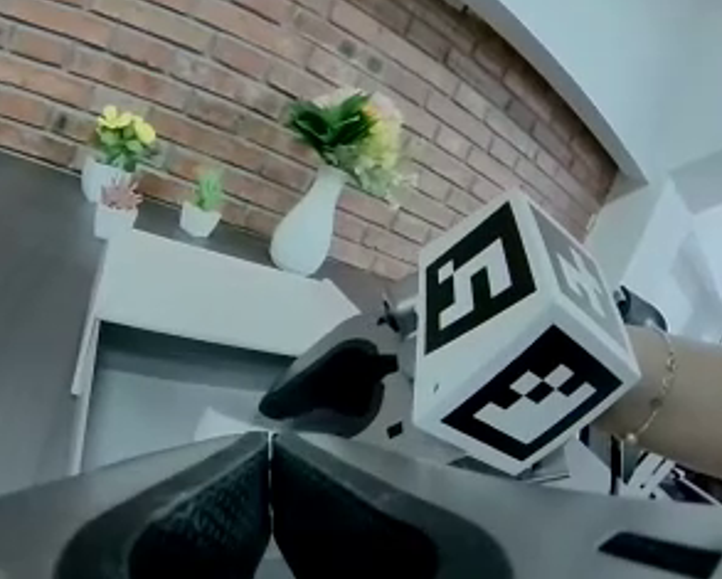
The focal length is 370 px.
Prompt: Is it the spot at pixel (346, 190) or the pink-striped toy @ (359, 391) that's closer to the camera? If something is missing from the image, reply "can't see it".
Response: can't see it

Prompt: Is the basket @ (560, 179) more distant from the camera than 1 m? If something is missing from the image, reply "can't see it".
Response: can't see it

Prompt: depth check: the white vase @ (324, 188) vs the spot at pixel (503, 119), which is farther
If something is missing from the image, reply "can't see it".
Response: The spot at pixel (503, 119).

